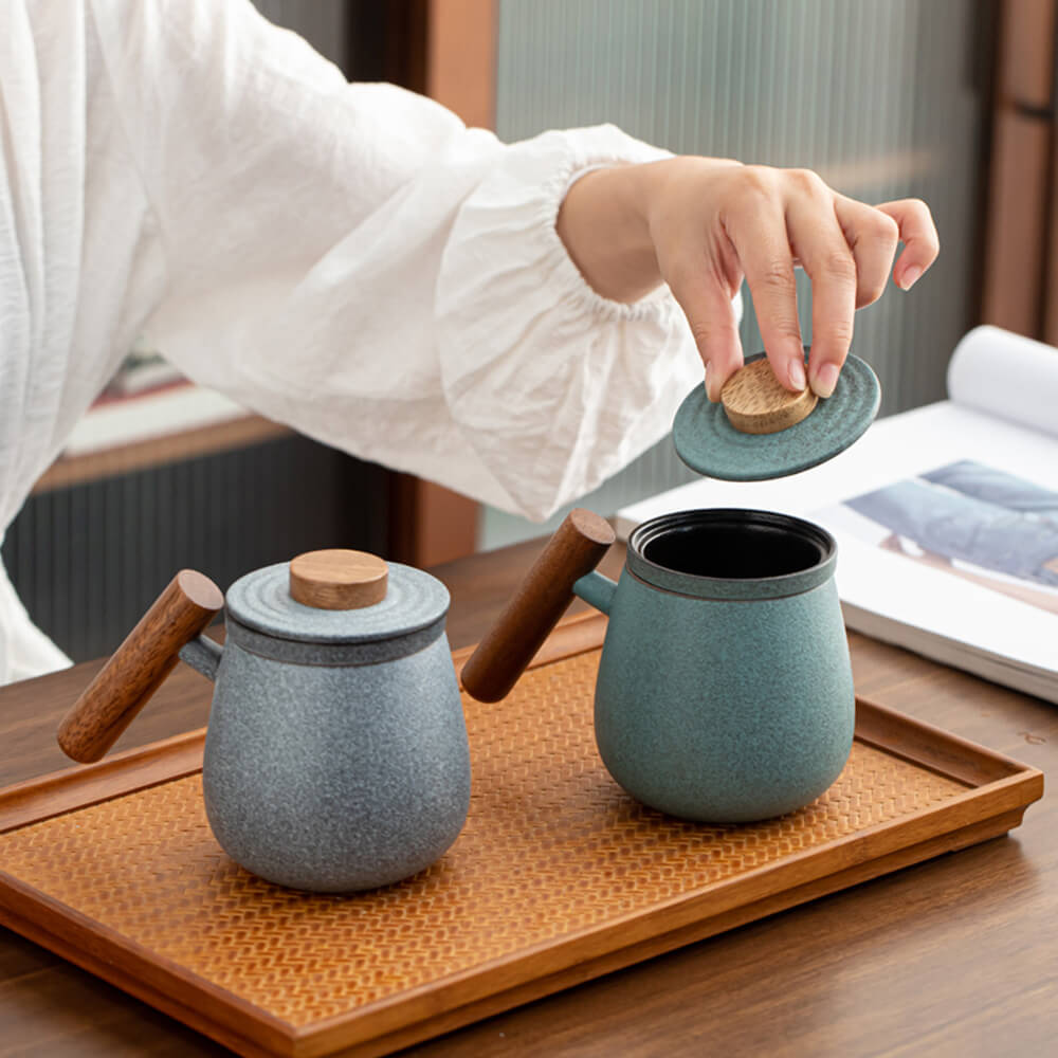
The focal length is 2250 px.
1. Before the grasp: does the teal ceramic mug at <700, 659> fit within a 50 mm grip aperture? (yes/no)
No.
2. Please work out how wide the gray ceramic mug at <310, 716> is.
123 mm.
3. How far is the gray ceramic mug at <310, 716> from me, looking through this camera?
726 mm.
